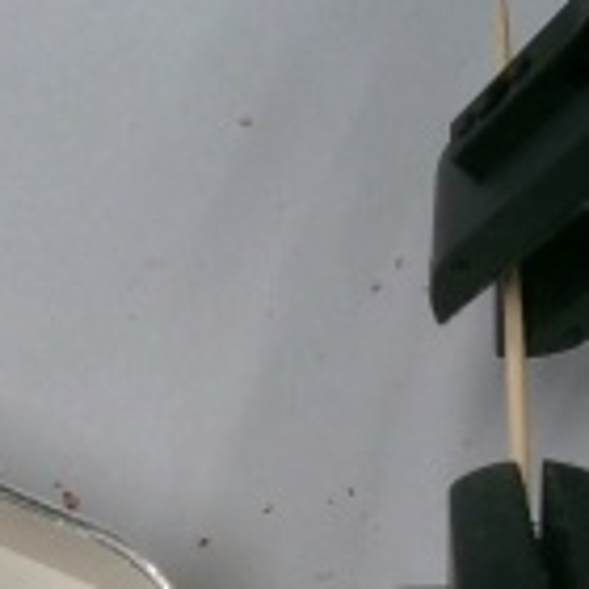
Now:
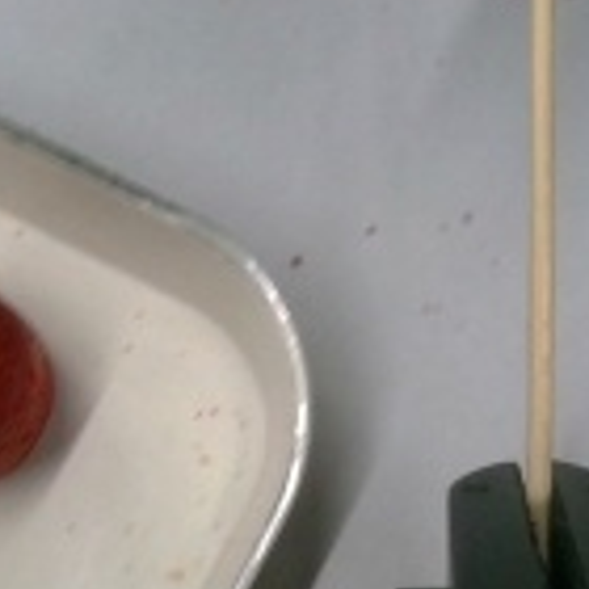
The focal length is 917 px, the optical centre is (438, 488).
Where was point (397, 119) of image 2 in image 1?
[285, 410]
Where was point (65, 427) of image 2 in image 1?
out of view
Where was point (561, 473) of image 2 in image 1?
on the gripper
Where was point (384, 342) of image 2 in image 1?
out of view
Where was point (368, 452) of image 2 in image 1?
out of view
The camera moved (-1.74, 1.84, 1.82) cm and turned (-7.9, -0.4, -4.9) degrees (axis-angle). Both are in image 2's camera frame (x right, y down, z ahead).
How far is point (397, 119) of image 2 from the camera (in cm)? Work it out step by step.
In image 1: (285, 410)
Lens distortion: small
Corrected for the turn = (285, 410) rotated by (7.9, 0.4, 4.9) degrees = (301, 268)
Parallax in y = 268 - 119 = 149 px
Pixels from centre = 268 - 488 = -220 px
Depth = (focal length × move down - pixels from centre × move ahead) / parallax = (917 × 1.84 - (-220) × 1.82) / 149 = (1687.28 - (-400.4)) / 149 = 2087.68 / 149 = 14.0 cm
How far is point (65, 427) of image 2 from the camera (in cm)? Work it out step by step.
In image 1: out of view, so can't triangulate
Depth ≈ 13.3 cm
